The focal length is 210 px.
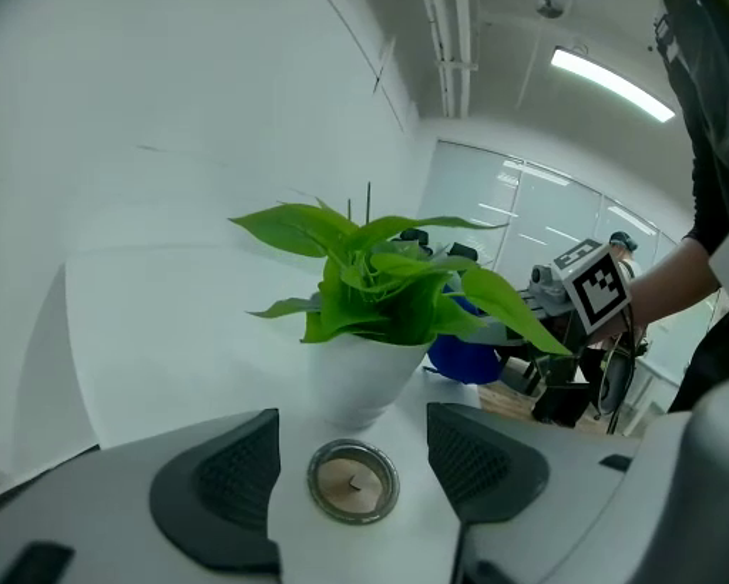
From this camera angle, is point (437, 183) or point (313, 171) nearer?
point (313, 171)

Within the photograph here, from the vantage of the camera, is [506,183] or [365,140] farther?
[506,183]

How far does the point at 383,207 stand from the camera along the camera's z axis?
2.056 meters

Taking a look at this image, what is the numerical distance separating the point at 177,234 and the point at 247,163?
371 mm

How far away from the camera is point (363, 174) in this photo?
1526 millimetres

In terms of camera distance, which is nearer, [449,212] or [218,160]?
[218,160]

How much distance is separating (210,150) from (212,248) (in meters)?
0.335

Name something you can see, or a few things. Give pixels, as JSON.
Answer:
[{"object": "white pot", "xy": [359, 372]}, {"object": "round metal grommet", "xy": [353, 480]}]

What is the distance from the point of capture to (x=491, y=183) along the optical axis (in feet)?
6.805

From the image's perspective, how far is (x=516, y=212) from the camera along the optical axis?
2.042 m

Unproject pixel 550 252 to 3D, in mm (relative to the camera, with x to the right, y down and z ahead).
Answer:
(2028, -464, 1964)

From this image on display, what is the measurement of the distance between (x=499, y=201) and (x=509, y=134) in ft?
2.626

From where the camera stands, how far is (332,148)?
1115mm

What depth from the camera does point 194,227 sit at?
602 millimetres

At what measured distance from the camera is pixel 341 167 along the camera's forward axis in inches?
49.17

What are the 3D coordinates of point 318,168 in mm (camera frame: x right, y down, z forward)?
(-242, -668, 1077)

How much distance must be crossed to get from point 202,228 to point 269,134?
1.523 feet

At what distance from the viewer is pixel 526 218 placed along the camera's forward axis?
79.19 inches
